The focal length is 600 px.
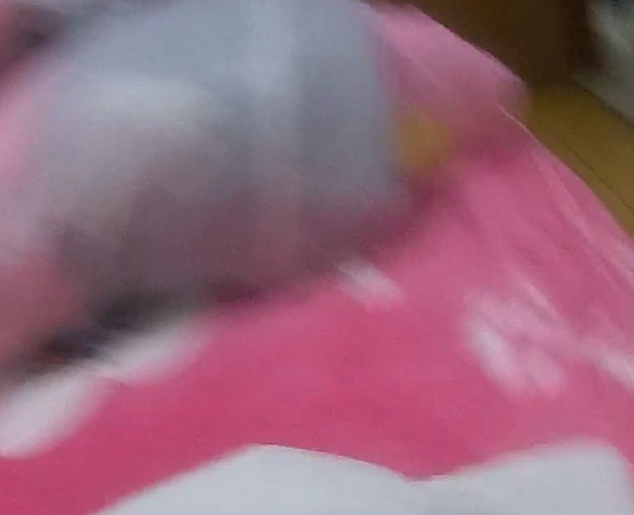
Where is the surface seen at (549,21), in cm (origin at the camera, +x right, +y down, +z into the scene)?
(80.5, -90.8, 202.7)

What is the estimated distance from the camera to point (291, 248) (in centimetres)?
38.6

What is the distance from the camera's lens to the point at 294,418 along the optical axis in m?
0.31

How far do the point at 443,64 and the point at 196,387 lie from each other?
296 mm

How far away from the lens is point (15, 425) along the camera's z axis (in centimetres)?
38.6

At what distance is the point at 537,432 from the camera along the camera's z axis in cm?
24.9

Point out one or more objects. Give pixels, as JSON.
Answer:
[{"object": "white garment", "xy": [568, 495]}]

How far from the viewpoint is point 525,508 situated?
0.13 meters

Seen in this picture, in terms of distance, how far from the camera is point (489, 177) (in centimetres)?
47.8

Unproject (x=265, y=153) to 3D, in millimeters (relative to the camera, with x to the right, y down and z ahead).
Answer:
(-31, -62, 358)

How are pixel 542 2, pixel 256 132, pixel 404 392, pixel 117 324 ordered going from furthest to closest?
pixel 542 2
pixel 117 324
pixel 256 132
pixel 404 392

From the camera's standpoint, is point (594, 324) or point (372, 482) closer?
point (372, 482)

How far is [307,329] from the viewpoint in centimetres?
36.8

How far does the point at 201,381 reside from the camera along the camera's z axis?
35.9 centimetres

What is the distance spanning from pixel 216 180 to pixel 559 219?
0.23 meters

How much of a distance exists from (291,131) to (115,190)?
110mm

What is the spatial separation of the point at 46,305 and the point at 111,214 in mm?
86

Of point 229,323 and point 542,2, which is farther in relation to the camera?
point 542,2
